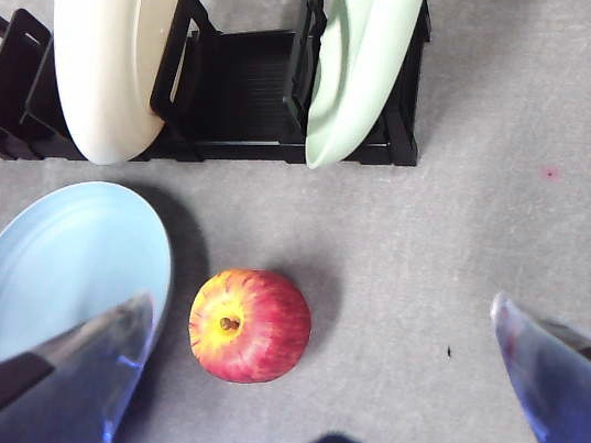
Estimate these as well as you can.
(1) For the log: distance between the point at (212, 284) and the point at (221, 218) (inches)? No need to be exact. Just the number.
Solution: 4
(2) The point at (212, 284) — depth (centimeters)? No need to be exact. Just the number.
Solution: 31
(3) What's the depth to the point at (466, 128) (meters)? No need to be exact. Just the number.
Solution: 0.35
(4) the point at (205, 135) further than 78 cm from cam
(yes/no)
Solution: No.
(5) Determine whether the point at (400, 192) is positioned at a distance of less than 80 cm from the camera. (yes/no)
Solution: Yes.
